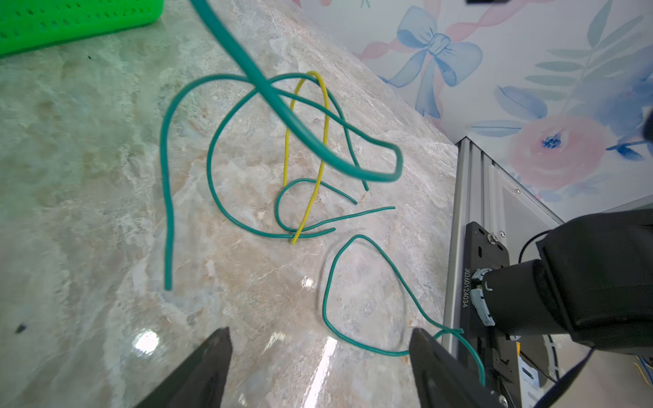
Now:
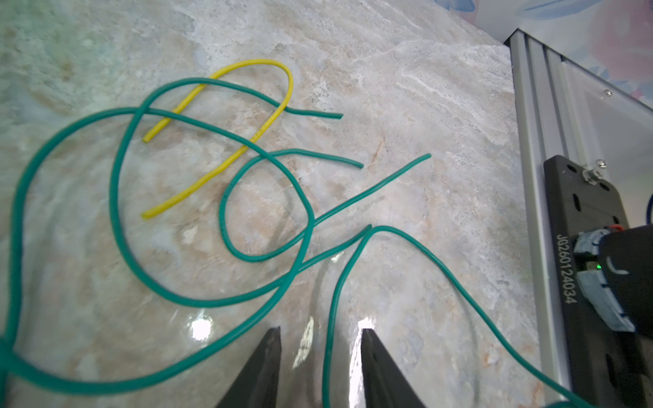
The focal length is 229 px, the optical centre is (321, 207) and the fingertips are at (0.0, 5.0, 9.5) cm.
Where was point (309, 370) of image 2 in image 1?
[315, 299]
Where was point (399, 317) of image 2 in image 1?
[365, 287]
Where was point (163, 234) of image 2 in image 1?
[248, 211]
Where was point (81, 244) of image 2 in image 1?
[208, 206]
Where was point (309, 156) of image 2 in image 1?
[326, 187]
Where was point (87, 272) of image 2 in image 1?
[211, 220]
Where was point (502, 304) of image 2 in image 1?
[425, 298]
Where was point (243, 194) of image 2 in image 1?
[289, 200]
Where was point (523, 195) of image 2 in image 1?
[449, 240]
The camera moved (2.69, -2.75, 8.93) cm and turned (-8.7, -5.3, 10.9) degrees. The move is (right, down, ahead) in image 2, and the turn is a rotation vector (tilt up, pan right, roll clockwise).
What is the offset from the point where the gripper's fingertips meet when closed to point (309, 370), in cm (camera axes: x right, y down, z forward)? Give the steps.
In image 1: (315, 299)
Lens distortion: small
Without the rotation = (315, 299) rotated by (8.7, 5.3, -10.9) degrees = (349, 259)
Disparity in y = 259 − 370 = -111 px
Pixels from centre = 259 − 207 = 52 px
Depth = (focal length × move down − pixels from centre × move ahead) ÷ disparity = (229 × (-2.75) − 52 × 8.93) ÷ (-111) = (-629.75 − 464.36) ÷ (-111) = -1094.11 ÷ (-111) = 9.9 cm
Right of the camera ≈ -0.5 cm
Down from the camera ≈ 6.7 cm
Offset = (right, down, depth) − fingertips = (-0.5, 6.7, 9.9) − (0.0, 5.0, 9.5) = (-0.5, 1.7, 0.4) cm
Would the fingertips close on that exact spot? maybe
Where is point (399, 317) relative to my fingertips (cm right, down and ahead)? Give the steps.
In image 1: (365, 287)
Lens distortion: small
Without the rotation = (365, 287) rotated by (8.7, 5.3, -10.9) degrees = (396, 240)
Disparity in y = 240 − 317 = -77 px
Pixels from centre = 240 − 207 = 33 px
Depth = (focal length × move down − pixels from centre × move ahead) ÷ disparity = (229 × (-2.75) − 33 × 8.93) ÷ (-77) = (-629.75 − 294.69) ÷ (-77) = -924.44 ÷ (-77) = 12.0 cm
Right of the camera ≈ 4.1 cm
Down from the camera ≈ 5.4 cm
Offset = (right, down, depth) − fingertips = (4.1, 5.4, 12.0) − (0.0, 5.0, 9.5) = (4.1, 0.4, 2.5) cm
Would the fingertips close on that exact spot? no
